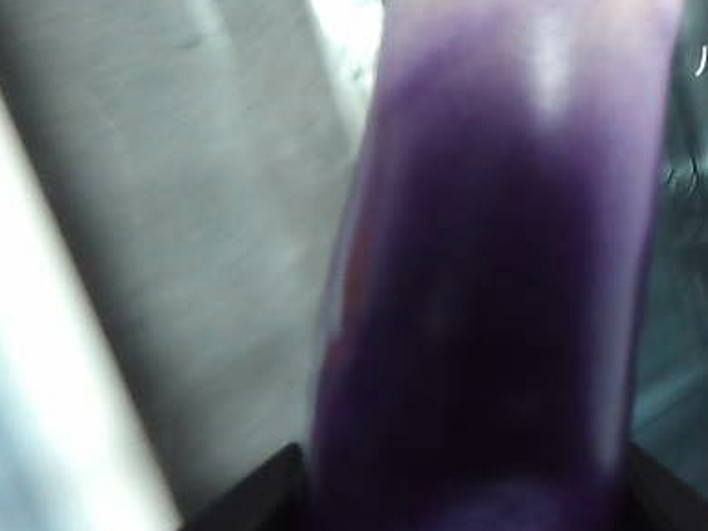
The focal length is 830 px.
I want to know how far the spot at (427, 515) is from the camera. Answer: About 87 mm
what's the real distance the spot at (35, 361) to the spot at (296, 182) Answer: About 94 mm
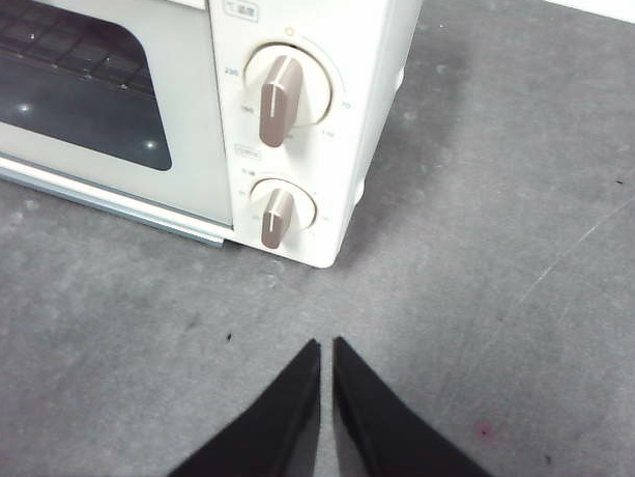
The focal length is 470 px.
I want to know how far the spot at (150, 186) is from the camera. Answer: About 280 mm
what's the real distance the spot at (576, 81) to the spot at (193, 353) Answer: About 449 mm
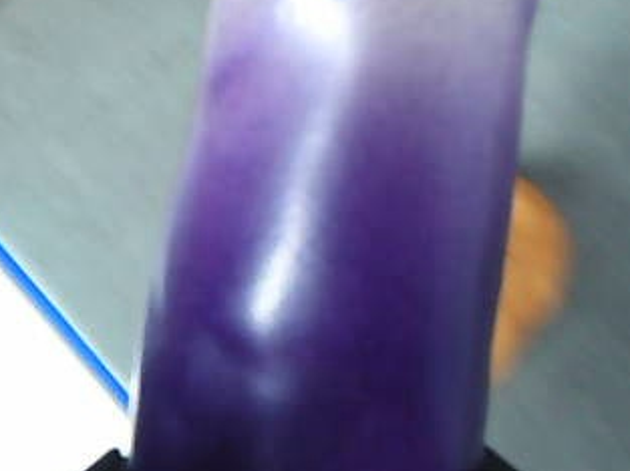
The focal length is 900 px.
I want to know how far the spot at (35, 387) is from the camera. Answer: About 299 mm
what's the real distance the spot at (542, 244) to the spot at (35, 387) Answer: About 169 mm
